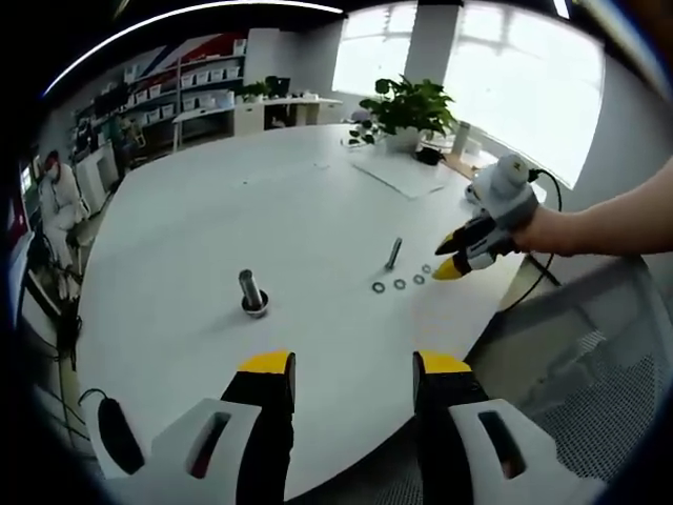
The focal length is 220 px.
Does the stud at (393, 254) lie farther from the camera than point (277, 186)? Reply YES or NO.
NO
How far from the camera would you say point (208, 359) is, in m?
about 0.205 m
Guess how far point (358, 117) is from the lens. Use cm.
about 267.0 cm
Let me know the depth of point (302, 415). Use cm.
about 18.4 cm
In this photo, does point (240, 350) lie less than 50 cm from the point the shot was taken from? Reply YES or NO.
YES
